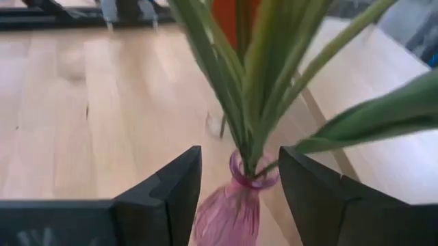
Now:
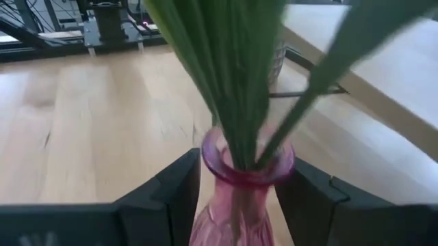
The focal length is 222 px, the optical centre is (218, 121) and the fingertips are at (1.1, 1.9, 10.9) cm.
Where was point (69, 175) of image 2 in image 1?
[111, 146]
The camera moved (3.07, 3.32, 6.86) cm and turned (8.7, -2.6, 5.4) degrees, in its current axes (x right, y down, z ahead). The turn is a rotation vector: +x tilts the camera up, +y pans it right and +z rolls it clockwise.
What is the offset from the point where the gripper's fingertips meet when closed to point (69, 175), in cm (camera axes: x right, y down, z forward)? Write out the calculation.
Same point in image 1: (111, 146)
Lens distortion: small
Corrected for the turn = (111, 146) rotated by (-8.7, 2.6, -5.4) degrees = (124, 190)
Parallax in x = 124 − 69 = 55 px
Pixels from centre = 124 − 218 = -94 px
Depth = (focal length × move right − pixels from centre × move ahead) / parallax = (222 × 3.07 − (-94) × 6.86) / 55 = (681.54 − (-644.84)) / 55 = 1326.38 / 55 = 24.1 cm
Right of the camera ≈ -16.3 cm
Down from the camera ≈ 6.0 cm
From the fingertips = (right, down, depth) − fingertips = (-16.3, 6.0, 24.1) − (1.1, 1.9, 10.9) = (-17.4, 4.1, 13.2) cm
Between the fingers? no
